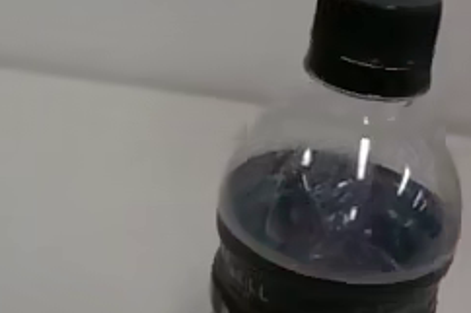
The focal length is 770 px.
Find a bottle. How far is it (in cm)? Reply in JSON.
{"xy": [327, 302], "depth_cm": 19.9}
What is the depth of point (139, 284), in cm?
36.7
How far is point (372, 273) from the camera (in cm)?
19.7
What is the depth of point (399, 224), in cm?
20.0
